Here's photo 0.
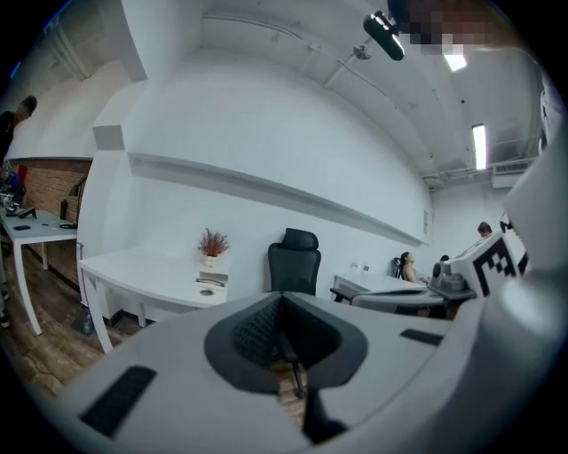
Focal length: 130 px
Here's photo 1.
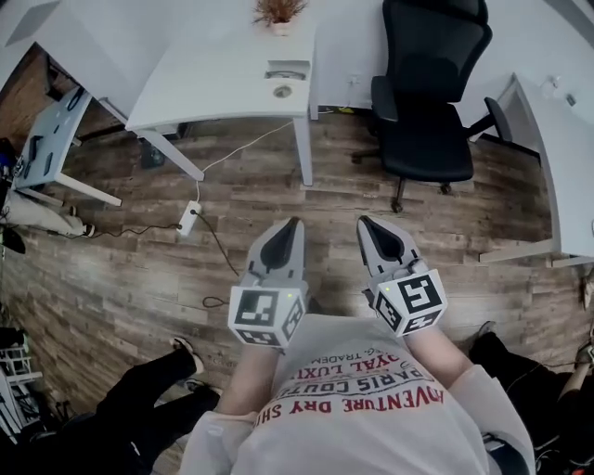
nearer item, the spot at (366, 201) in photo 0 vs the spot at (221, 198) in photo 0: the spot at (221, 198) in photo 0
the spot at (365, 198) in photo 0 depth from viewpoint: 4 ft
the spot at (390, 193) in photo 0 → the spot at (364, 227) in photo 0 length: 2 ft
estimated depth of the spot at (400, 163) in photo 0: 6 ft
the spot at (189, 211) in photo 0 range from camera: 3 ft
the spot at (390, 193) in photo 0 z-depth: 5 ft
